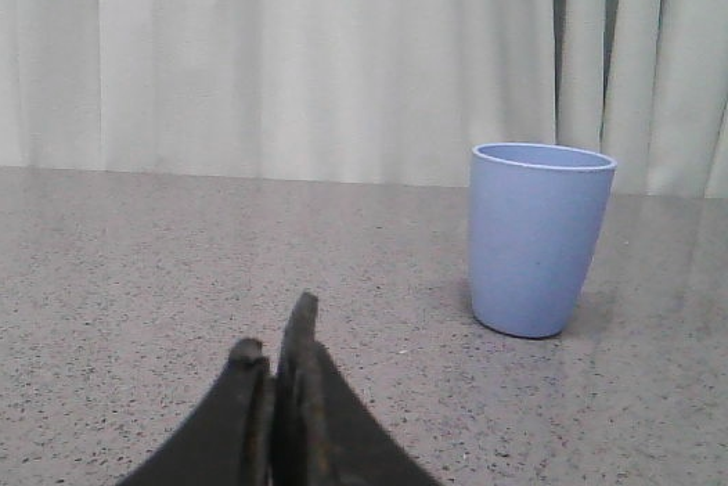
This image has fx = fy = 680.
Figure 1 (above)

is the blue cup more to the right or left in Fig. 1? right
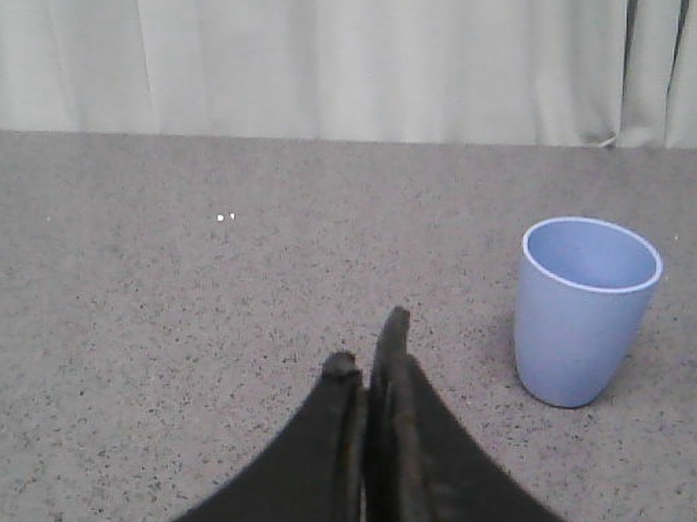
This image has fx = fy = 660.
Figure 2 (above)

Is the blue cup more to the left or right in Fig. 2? right
